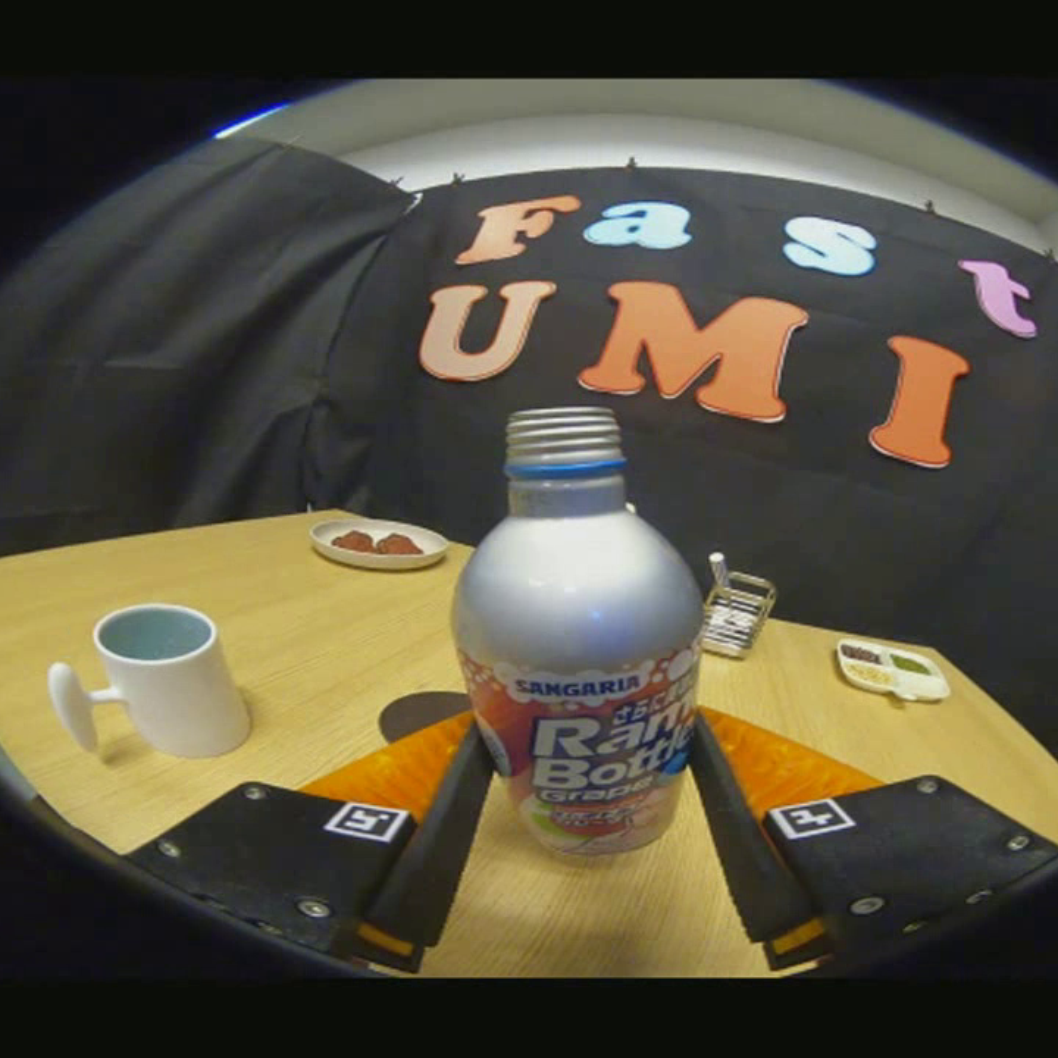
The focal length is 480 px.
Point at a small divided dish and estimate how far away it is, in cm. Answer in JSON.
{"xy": [892, 669], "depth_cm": 54.8}
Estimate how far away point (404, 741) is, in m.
0.121
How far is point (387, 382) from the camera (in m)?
0.913
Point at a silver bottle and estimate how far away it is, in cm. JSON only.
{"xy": [579, 616], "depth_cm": 9.6}
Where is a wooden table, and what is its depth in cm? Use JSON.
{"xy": [315, 647], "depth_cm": 38.1}
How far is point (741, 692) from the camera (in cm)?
48.0
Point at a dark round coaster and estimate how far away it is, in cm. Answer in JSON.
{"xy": [418, 713], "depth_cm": 32.9}
